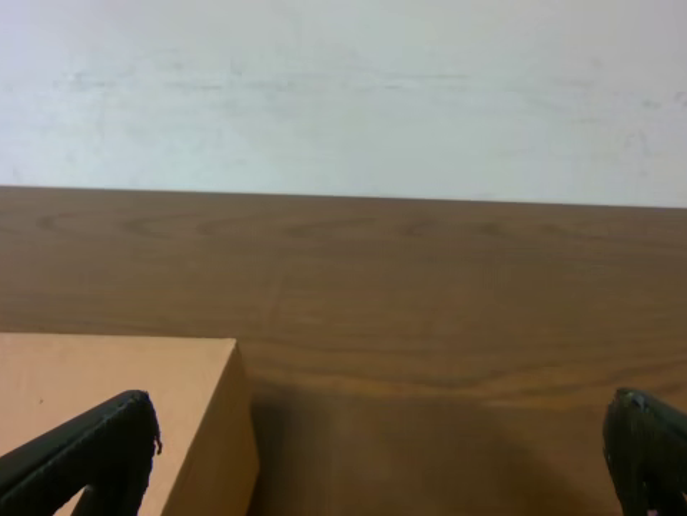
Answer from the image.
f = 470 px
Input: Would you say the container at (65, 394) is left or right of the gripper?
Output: left
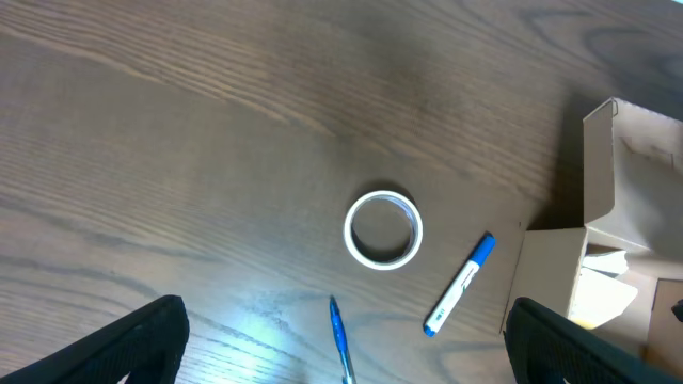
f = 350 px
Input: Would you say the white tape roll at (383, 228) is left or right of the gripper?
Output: right
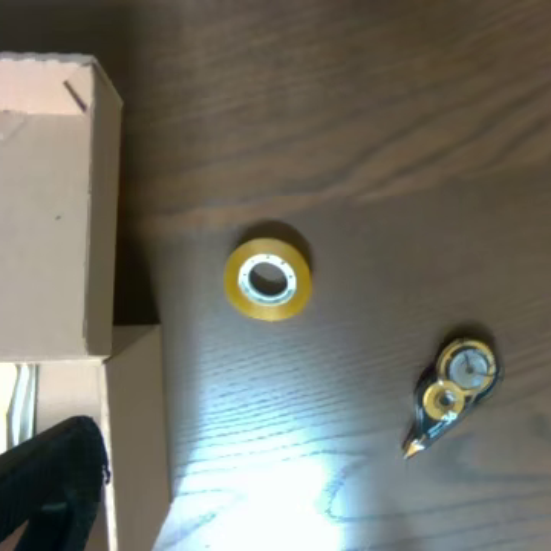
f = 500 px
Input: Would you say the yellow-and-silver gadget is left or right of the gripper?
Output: right
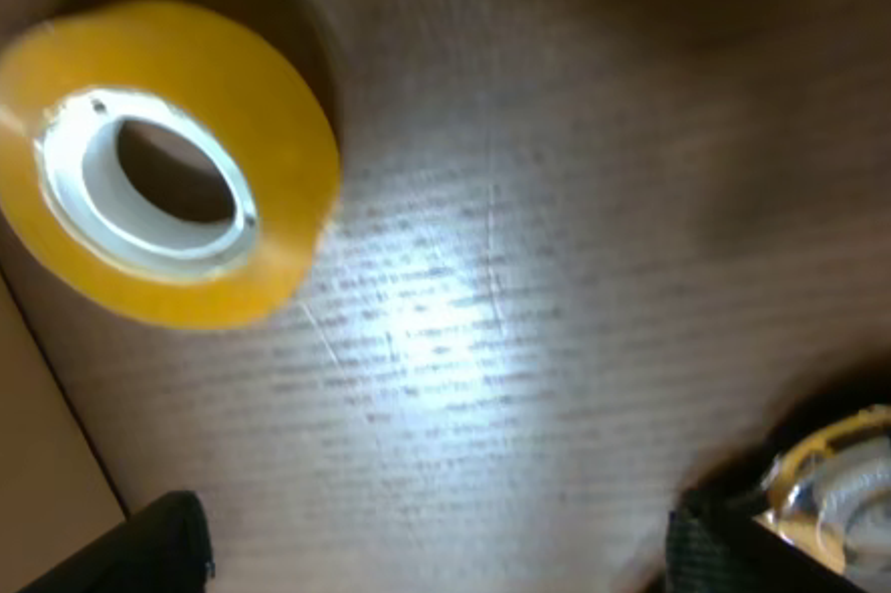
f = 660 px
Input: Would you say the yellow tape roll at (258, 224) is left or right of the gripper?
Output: left
